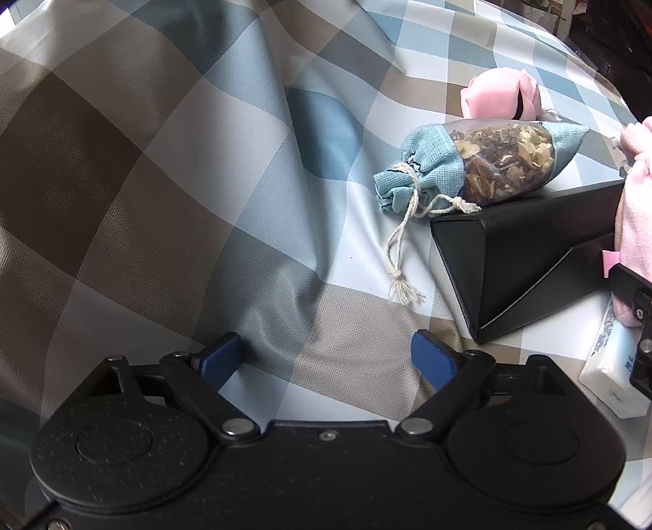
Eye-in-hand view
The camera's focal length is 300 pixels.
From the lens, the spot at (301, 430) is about 6.0 centimetres away.
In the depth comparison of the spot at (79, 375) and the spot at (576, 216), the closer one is the spot at (79, 375).
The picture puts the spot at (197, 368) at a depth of 9.3 centimetres.
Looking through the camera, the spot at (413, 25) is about 28.1 centimetres away.
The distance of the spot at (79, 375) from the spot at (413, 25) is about 44.3 centimetres.
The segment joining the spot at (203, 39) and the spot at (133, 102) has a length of 6.0 centimetres.
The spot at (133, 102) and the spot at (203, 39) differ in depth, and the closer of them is the spot at (133, 102).
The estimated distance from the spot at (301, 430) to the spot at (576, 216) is 14.7 centimetres.
